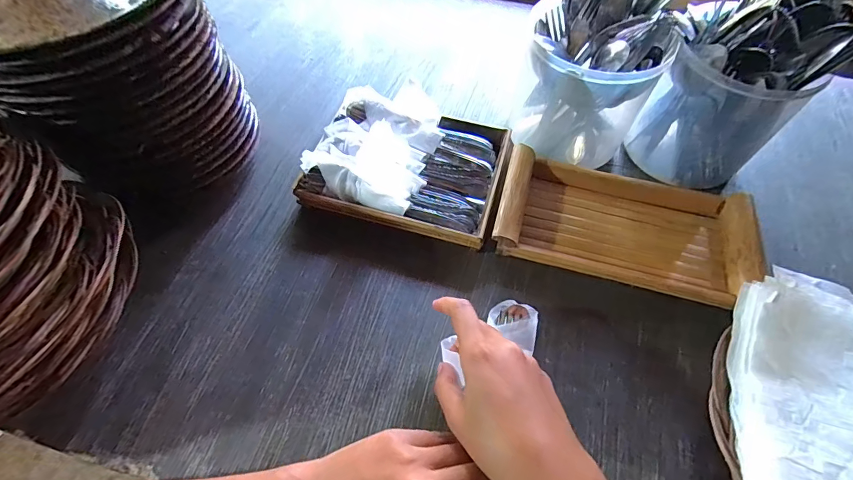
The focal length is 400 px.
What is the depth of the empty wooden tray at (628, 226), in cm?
41.5
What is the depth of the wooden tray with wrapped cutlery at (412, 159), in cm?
44.3
